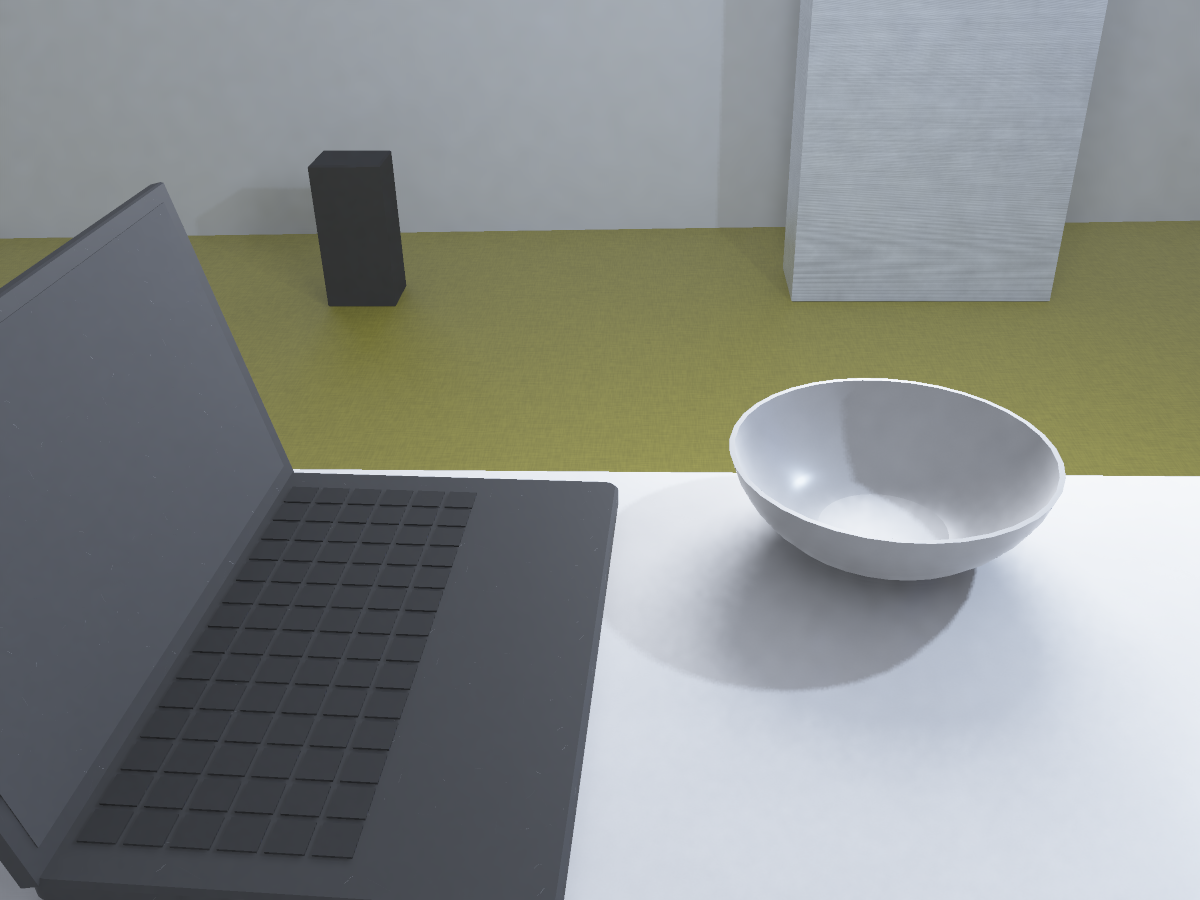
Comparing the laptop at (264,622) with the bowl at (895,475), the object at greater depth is the bowl.
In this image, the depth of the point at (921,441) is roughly 67.7 centimetres.
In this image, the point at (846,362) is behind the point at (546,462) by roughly 32.8 centimetres.
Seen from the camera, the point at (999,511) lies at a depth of 62.4 centimetres.
